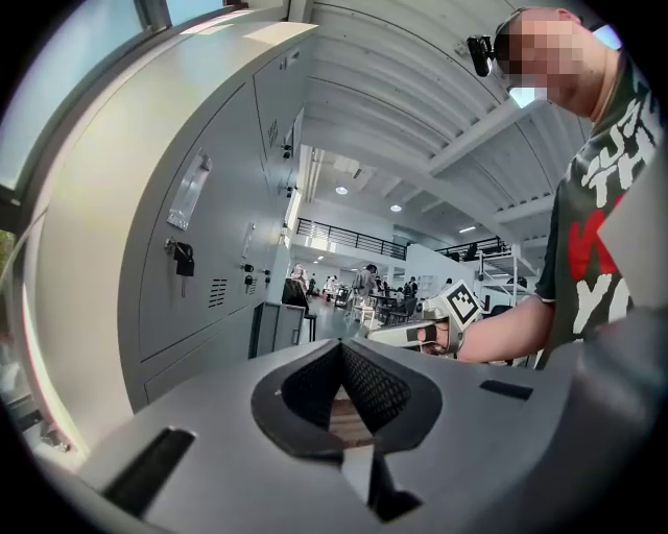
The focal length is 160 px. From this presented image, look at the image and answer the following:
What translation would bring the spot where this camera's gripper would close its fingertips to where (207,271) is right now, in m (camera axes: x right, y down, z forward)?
(-0.251, -0.044, 0.143)

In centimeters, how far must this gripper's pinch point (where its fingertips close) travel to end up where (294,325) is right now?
91.3

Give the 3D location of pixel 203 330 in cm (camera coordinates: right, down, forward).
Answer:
(-26.9, 12.8, 25.4)

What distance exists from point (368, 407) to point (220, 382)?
80mm

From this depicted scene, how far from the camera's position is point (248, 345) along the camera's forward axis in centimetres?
64.8

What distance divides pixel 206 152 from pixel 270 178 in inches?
14.66

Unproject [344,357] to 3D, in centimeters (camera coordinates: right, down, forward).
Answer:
(0.6, 6.1, 9.8)

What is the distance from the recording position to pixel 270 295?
1026mm

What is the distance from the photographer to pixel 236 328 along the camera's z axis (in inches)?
17.93

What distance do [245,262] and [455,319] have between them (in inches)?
21.44

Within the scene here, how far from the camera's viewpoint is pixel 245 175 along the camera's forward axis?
0.31 metres

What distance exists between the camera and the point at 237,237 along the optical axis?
364 mm

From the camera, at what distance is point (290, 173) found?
79.9 centimetres

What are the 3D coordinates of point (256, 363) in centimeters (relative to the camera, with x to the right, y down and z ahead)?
(-4.2, 5.1, 7.1)

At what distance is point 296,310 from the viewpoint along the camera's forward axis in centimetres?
93.7

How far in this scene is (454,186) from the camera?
1.93 metres

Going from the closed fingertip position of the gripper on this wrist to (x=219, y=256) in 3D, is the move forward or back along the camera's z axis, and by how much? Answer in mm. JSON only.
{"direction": "forward", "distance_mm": 182}

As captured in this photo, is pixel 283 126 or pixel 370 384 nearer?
pixel 370 384

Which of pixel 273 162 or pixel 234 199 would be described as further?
pixel 273 162

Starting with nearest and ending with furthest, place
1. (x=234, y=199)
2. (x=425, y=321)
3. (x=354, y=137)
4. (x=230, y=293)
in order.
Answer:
(x=425, y=321) → (x=234, y=199) → (x=230, y=293) → (x=354, y=137)

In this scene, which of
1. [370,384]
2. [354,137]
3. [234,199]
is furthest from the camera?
[354,137]

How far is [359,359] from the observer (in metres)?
0.09

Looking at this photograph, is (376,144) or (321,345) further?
(376,144)

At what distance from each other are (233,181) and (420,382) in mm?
395

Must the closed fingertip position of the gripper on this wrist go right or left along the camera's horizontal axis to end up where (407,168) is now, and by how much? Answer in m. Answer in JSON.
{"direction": "right", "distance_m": 0.914}

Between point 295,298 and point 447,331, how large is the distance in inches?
65.03

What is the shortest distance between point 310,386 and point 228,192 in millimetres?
347
